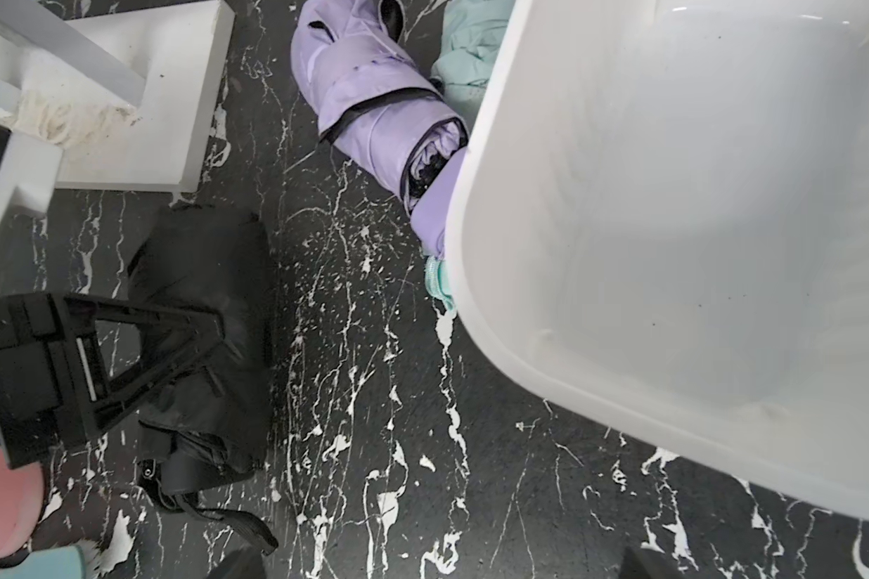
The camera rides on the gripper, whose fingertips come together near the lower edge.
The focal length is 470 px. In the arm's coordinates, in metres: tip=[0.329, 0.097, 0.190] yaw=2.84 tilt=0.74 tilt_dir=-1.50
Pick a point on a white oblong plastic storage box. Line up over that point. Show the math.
White oblong plastic storage box: pixel (794, 215)
Where the gripper would land: (547, 476)
Gap right in the image ≈ 0.131 m
Gap up in the image ≈ 0.127 m
Image right, in the arm's axes = (cos(yaw), sin(yaw)) = (cos(2.84), sin(2.84)) = (-0.955, 0.297)
Image up, in the arm's axes = (-sin(yaw), cos(yaw)) = (-0.297, -0.955)
Move = gap right × image right + gap up × image up = 0.131 × (-0.955, 0.297) + 0.127 × (-0.297, -0.955) = (-0.163, -0.082) m
Goal = tip + move = (0.329, 0.097) + (-0.163, -0.082) = (0.166, 0.015) m
Length of the move = √((-0.163)² + (-0.082)²) = 0.182 m
Lined up already (within 0.02 m)? 0.182 ≥ 0.02, so no
